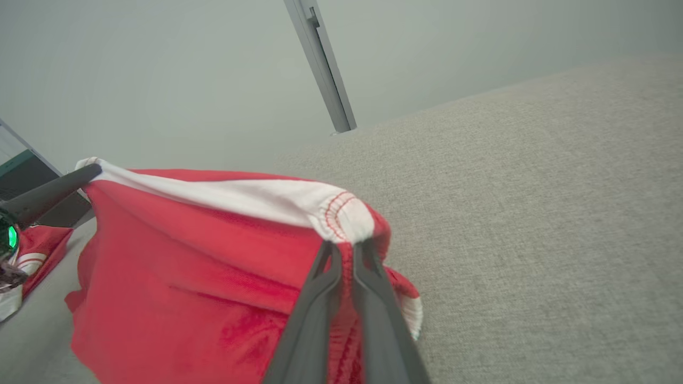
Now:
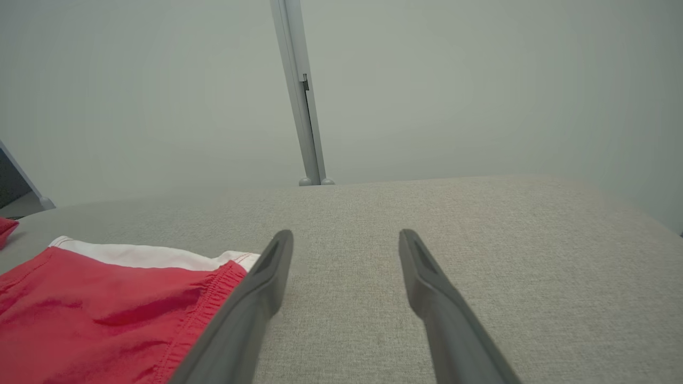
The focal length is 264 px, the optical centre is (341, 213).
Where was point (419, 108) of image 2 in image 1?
[453, 14]
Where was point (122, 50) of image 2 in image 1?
[121, 38]
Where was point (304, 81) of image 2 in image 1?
[312, 17]
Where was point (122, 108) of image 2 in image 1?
[139, 100]
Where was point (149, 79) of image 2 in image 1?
[155, 62]
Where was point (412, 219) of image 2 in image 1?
[479, 136]
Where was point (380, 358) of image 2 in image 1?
[484, 305]
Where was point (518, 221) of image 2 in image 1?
[627, 109]
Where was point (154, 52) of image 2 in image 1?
[151, 30]
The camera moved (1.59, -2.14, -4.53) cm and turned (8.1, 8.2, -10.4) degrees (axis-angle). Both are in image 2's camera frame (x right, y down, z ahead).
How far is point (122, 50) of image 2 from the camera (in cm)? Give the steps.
In image 1: (121, 38)
Lens distortion: too large to triangulate
Estimated depth ≈ 61.2 cm
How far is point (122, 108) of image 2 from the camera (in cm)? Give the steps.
In image 1: (139, 100)
Lens distortion: small
With the camera's turn undone = (139, 100) rotated by (-8.1, -8.2, 10.4) degrees = (111, 92)
Disparity in y = 92 - 108 = -16 px
Pixels from centre = 92 - 213 = -121 px
Depth = (focal length · move down - pixels from centre · move ahead) / disparity = (264 · (-2.14) - (-121) · (-4.53)) / (-16) = (-564.96 - 548.13) / (-16) = -1113.09 / (-16) = 69.6 cm
